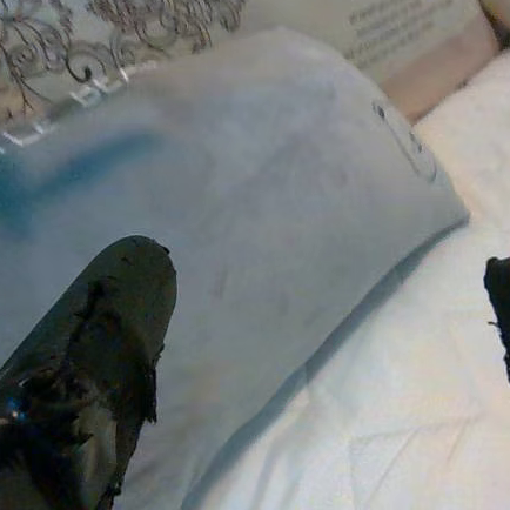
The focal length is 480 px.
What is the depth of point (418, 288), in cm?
42.3
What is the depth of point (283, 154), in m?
0.338
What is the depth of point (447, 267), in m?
0.447
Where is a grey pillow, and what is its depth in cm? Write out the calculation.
Location: (252, 154)
Opposite edges: (40, 121), (292, 371)
Size in the image = sqrt((292 - 40)**2 + (371 - 121)**2) = 355 px
Physical size ~ 22.7 cm
Distance = focal length * physical size / size in the image = 480 * 22.7 / 355 = 30.7 cm
